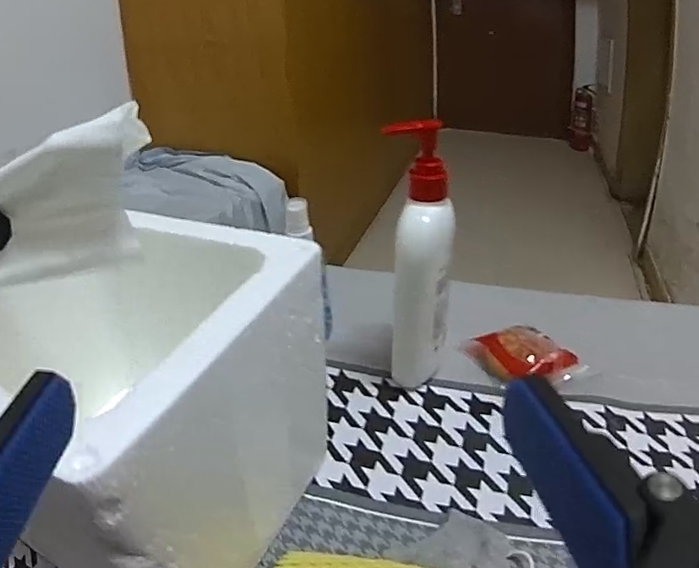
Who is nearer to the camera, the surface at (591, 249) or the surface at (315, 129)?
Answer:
the surface at (315, 129)
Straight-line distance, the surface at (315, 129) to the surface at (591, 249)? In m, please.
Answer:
approximately 1.36 metres
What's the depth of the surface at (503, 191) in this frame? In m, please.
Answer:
approximately 2.72 metres
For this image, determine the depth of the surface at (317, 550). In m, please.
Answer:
approximately 0.28 metres
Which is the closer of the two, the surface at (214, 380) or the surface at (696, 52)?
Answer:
the surface at (214, 380)
